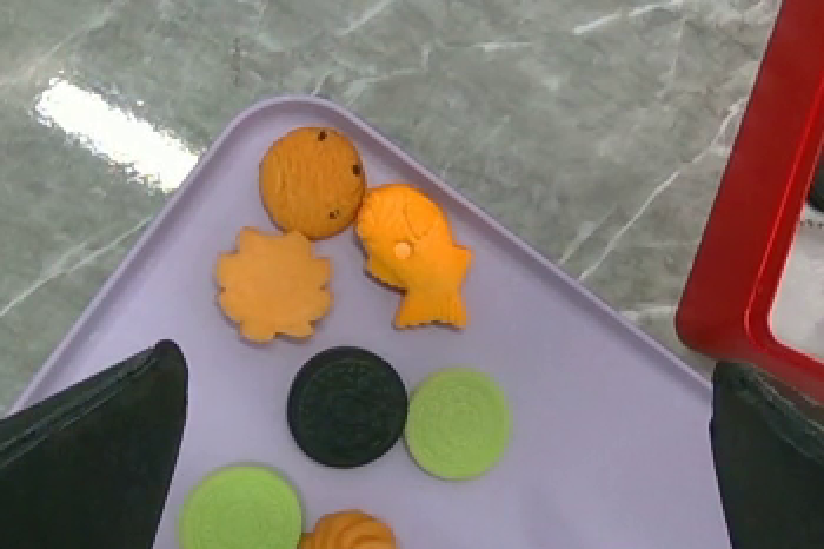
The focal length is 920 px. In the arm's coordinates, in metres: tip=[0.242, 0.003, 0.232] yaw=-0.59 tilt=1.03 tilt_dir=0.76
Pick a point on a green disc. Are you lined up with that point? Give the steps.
Green disc: at (241, 517)
Spot straight below the gripper: (274, 366)
Error right in the image ≈ -0.011 m
Error up in the image ≈ -0.055 m
Image right, in the arm's axes = (cos(yaw), sin(yaw)) = (cos(-0.59), sin(-0.59)) = (0.831, -0.556)
Image up, in the arm's axes = (-sin(yaw), cos(yaw)) = (0.556, 0.831)
Move = error right × image right + error up × image up = -0.011 × (0.831, -0.556) + (-0.055) × (0.556, 0.831) = (-0.040, -0.040) m
Goal = tip + move = (0.242, 0.003) + (-0.040, -0.040) = (0.202, -0.037) m
Length of the move = √((-0.040)² + (-0.040)²) = 0.057 m
Lined up (within 0.02 m)? 0.057 ≥ 0.02, so no
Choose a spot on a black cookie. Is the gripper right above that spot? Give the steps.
Black cookie: at (347, 401)
Spot straight below the gripper: (274, 366)
Error right in the image ≈ 0.026 m
Error up in the image ≈ -0.012 m
Image right, in the arm's axes = (cos(yaw), sin(yaw)) = (cos(-0.59), sin(-0.59)) = (0.831, -0.556)
Image up, in the arm's axes = (-sin(yaw), cos(yaw)) = (0.556, 0.831)
Move = error right × image right + error up × image up = 0.026 × (0.831, -0.556) + (-0.012) × (0.556, 0.831) = (0.015, -0.024) m
Goal = tip + move = (0.242, 0.003) + (0.015, -0.024) = (0.257, -0.021) m
Length of the move = √(0.015² + (-0.024)²) = 0.028 m
Lined up (within 0.02 m)? 0.028 ≥ 0.02, so no
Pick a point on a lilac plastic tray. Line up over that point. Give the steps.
Lilac plastic tray: at (603, 500)
Spot straight below the gripper: (274, 366)
Error right in the image ≈ 0.140 m
Error up in the image ≈ -0.056 m
Image right, in the arm's axes = (cos(yaw), sin(yaw)) = (cos(-0.59), sin(-0.59)) = (0.831, -0.556)
Image up, in the arm's axes = (-sin(yaw), cos(yaw)) = (0.556, 0.831)
Move = error right × image right + error up × image up = 0.140 × (0.831, -0.556) + (-0.056) × (0.556, 0.831) = (0.085, -0.124) m
Goal = tip + move = (0.242, 0.003) + (0.085, -0.124) = (0.327, -0.121) m
Length of the move = √(0.085² + (-0.124)²) = 0.150 m
Lined up to begin with (within 0.02 m)? 0.150 ≥ 0.02, so no
